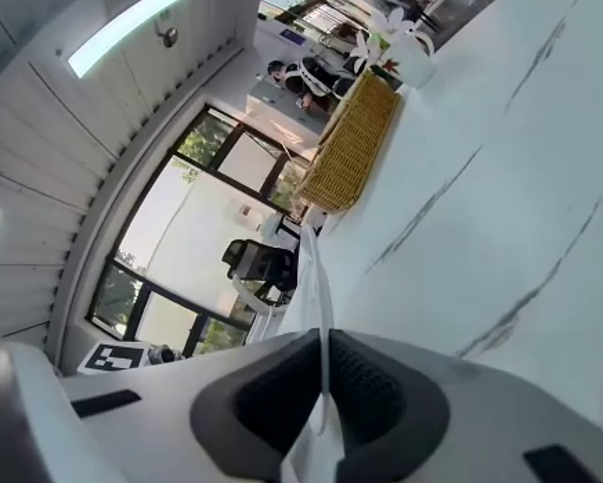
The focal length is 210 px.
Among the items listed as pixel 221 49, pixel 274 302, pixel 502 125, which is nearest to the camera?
pixel 502 125

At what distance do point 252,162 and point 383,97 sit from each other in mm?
2940

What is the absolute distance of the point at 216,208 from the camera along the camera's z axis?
2796 mm

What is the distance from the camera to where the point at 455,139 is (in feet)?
0.546

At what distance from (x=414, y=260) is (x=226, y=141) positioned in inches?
133.57

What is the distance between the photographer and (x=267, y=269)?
204.5 centimetres

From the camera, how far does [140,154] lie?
2.271 m

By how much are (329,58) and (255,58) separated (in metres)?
1.308

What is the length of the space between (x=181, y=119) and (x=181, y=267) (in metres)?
2.048

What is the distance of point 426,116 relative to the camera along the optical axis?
0.780 feet

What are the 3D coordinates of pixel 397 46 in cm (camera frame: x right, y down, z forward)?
(14.8, -32.0, 24.0)

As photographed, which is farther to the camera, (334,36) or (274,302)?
(334,36)

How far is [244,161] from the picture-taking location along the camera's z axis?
298.8 cm

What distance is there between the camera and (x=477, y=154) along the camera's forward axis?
0.434 ft

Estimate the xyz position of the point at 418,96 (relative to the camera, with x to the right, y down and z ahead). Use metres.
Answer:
(0.203, -0.261, 0.291)

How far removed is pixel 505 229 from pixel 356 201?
10.46 inches

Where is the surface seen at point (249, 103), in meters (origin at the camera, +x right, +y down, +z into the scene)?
(-0.740, -1.845, 2.494)

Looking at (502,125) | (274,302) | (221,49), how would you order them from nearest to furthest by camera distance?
(502,125), (274,302), (221,49)

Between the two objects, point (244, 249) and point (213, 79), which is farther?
point (213, 79)

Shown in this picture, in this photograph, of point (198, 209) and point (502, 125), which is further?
point (198, 209)

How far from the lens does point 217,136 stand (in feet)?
9.528

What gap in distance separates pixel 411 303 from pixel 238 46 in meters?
4.272

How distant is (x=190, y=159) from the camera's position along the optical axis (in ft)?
9.098
